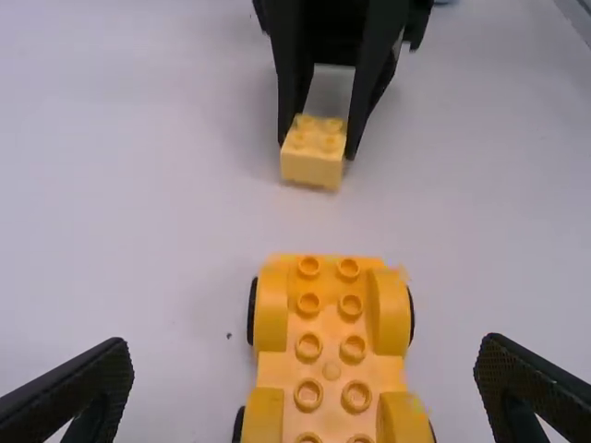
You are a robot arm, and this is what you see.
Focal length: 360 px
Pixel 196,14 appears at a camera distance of 13.0 inches.
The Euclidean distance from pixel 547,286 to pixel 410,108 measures 5.8 inches.
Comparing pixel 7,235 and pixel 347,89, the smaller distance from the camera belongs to pixel 7,235.
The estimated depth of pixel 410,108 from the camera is 10.2 inches.
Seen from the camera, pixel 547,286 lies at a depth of 6.9 inches.
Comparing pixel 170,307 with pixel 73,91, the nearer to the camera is pixel 170,307.
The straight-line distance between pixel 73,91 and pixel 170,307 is 7.4 inches.
